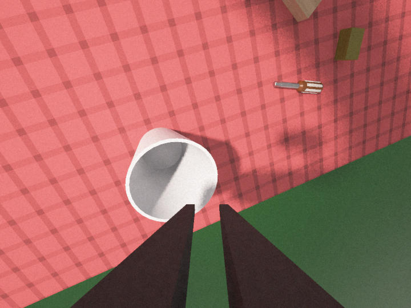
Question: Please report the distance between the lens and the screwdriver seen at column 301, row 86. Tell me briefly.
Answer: Around 31.0 cm.

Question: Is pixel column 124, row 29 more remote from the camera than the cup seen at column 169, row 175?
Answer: no

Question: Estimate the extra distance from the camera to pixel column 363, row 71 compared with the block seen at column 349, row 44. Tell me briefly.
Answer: 4.7 cm farther.

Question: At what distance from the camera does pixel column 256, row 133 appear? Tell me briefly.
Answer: I'd estimate 33.1 cm.

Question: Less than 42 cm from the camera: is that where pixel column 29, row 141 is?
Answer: yes

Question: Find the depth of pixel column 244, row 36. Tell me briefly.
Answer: Approximately 27.7 cm.

